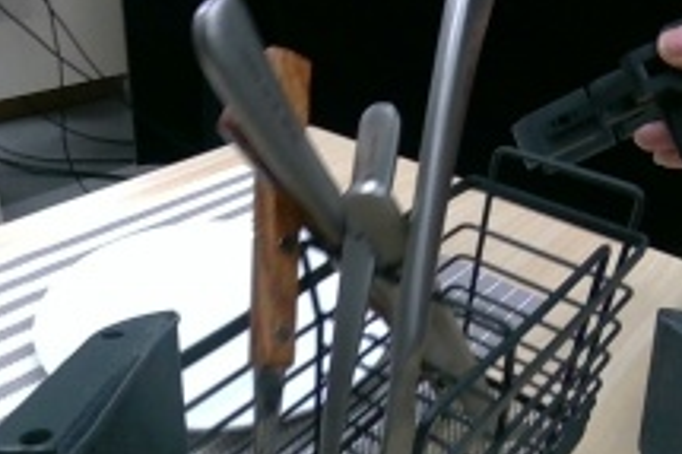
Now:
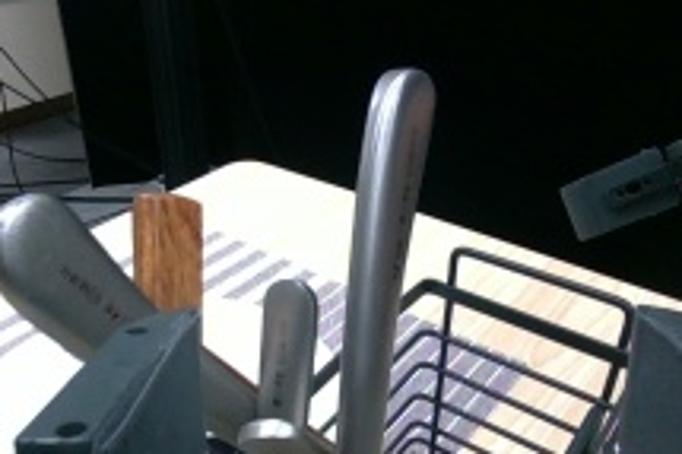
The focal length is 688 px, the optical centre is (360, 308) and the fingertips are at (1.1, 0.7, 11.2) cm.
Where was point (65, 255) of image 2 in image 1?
[246, 43]
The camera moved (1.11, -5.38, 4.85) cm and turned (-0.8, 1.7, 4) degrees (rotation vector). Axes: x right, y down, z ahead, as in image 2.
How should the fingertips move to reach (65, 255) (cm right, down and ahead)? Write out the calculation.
Match in image 1: (246, 43)
Lens distortion: small
Without the rotation = (246, 43) rotated by (0.8, -1.7, -4) degrees = (205, 40)
Parallax in y = 40 - 255 = -215 px
Pixels from centre = 40 - 308 = -268 px
Depth = (focal length × move down - pixels from centre × move ahead) / parallax = (688 × (-5.38) - (-268) × 4.85) / (-215) = (-3701.44 - (-1299.8)) / (-215) = -2401.64 / (-215) = 11.2 cm
Right of the camera = (x - centre x) × depth / focal length = (65 - 360) × 11.2 / 688 = -4.8 cm
Down from the camera = (y - centre y) × depth / focal length = (255 - 308) × 11.2 / 688 = -0.9 cm
Offset = (right, down, depth) - fingertips = (-4.8, -0.9, 11.2) - (1.1, 0.7, 11.2) = (-5.9, -1.6, 0.0) cm
Between the fingers? no
